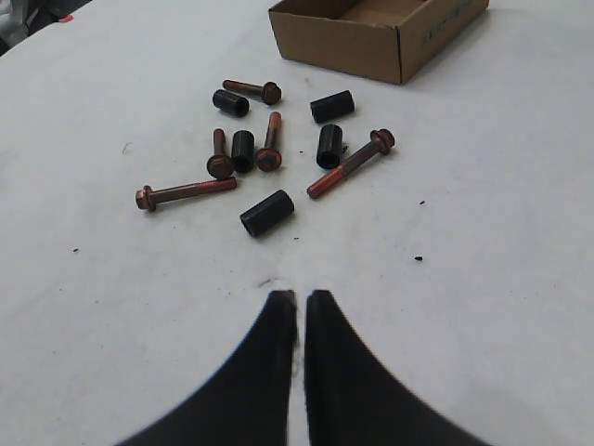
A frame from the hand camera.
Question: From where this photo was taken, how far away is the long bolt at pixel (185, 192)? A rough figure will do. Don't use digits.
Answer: thirty-four centimetres

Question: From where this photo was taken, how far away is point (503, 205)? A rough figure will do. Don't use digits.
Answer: twenty-eight centimetres

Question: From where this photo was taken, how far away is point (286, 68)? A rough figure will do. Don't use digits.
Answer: forty-seven centimetres

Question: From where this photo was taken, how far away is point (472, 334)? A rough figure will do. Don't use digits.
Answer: twenty-three centimetres

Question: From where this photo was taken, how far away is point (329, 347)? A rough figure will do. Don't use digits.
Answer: nine centimetres

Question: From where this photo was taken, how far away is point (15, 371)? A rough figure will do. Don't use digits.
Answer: twenty-seven centimetres

